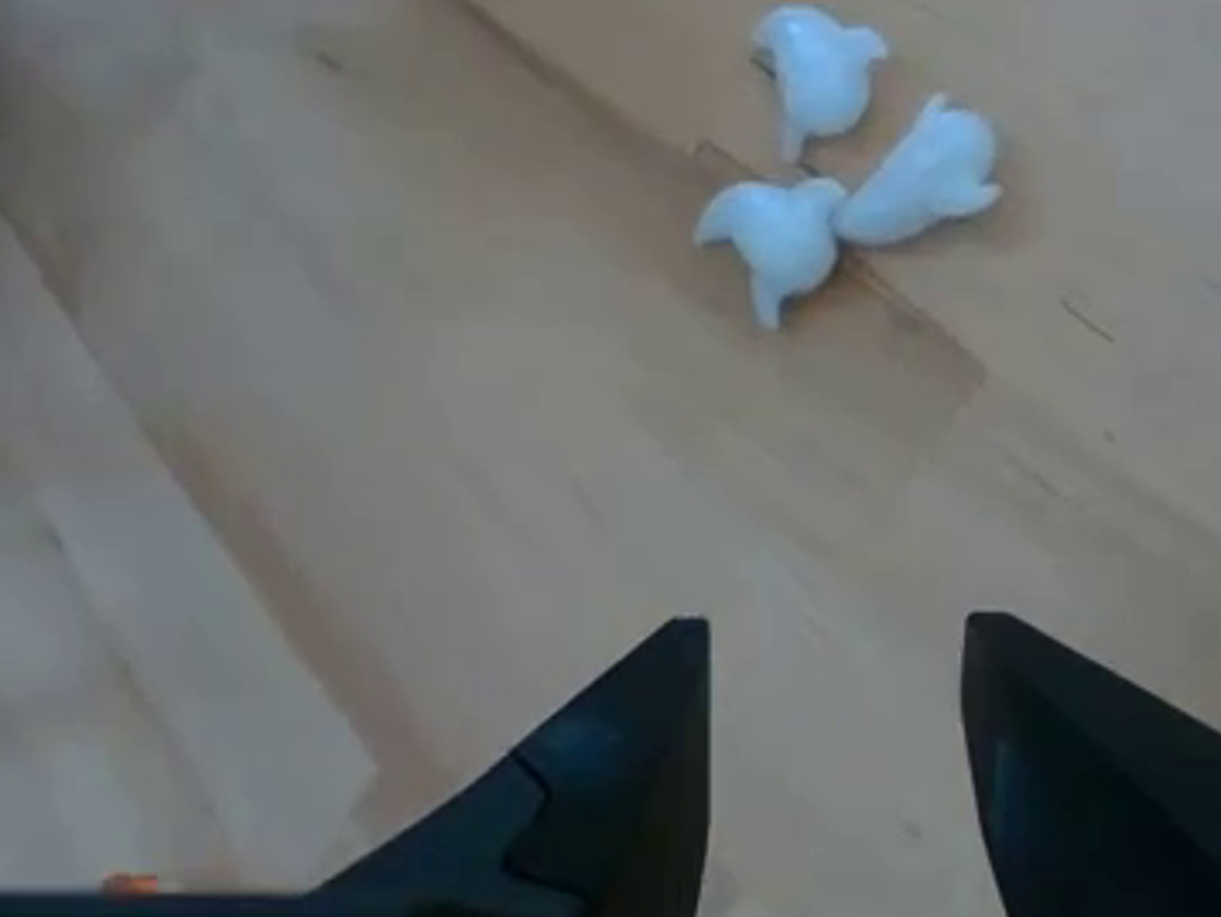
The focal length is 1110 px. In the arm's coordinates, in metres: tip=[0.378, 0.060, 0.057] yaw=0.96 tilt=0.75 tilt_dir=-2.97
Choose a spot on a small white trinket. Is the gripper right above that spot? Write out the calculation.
Small white trinket: pixel (767, 217)
Where the gripper would land: (1053, 643)
Gap right in the picture ≈ -0.041 m
Gap up in the picture ≈ 0.069 m
Picture right, in the arm's axes = (cos(yaw), sin(yaw)) = (cos(0.96), sin(0.96)) = (0.574, 0.819)
Picture up, in the arm's axes = (-sin(yaw), cos(yaw)) = (-0.819, 0.574)
Move = gap right × picture right + gap up × picture up = -0.041 × (0.574, 0.819) + 0.069 × (-0.819, 0.574) = (-0.080, 0.006) m
Goal = tip + move = (0.378, 0.060) + (-0.080, 0.006) = (0.298, 0.066) m
Length of the move = √((-0.080)² + 0.006²) = 0.080 m
Lined up (within 0.02 m)? 0.080 ≥ 0.02, so no
